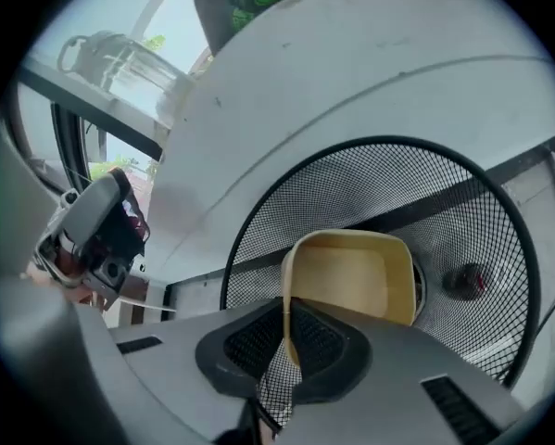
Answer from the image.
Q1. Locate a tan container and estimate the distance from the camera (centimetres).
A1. 354,273, 13.5 cm

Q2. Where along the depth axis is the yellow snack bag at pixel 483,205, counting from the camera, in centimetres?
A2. This photo doesn't show any yellow snack bag.

